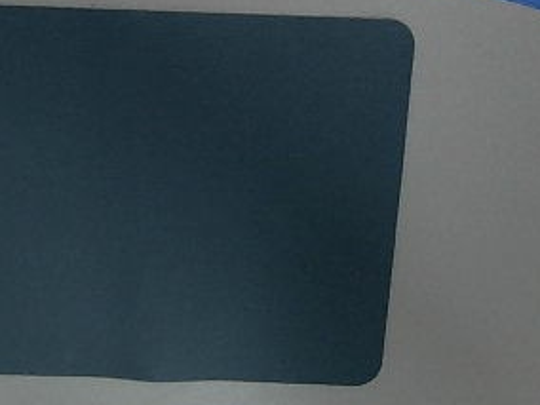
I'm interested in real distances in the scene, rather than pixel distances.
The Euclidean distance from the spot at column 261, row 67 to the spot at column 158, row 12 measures 0.048 m.
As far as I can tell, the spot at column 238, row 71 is 0.356 m from the camera.
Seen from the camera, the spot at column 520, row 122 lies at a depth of 0.379 m.
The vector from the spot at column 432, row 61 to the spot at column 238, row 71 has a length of 0.080 m.
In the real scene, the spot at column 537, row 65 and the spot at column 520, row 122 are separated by 0.025 m, point to point.
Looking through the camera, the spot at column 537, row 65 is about 0.372 m away.
